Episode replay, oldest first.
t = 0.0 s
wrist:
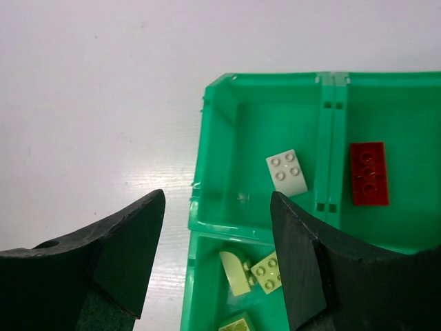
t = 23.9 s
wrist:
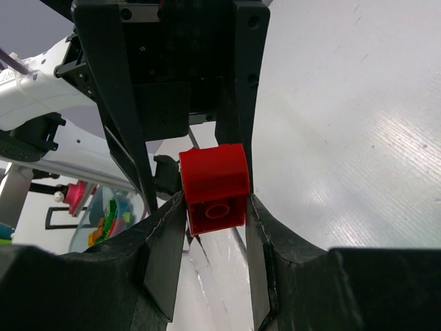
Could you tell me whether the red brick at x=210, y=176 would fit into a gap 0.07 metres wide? Yes.
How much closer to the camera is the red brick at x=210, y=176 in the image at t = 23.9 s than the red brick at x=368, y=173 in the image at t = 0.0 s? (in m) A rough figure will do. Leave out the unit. 0.14
